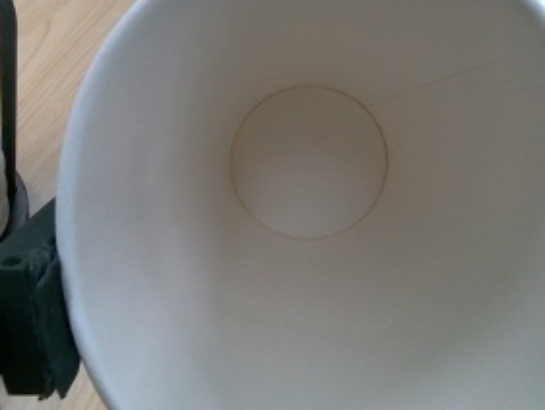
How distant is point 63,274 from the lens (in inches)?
2.66

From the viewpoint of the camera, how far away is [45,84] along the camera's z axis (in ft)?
0.961

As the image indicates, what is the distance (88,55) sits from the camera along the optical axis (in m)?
0.328

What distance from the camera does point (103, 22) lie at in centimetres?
36.2

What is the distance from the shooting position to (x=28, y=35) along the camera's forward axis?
317 mm

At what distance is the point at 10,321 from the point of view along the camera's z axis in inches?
2.50

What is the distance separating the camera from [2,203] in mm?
199

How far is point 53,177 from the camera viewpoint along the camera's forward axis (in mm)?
249

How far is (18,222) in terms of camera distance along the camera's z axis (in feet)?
0.698
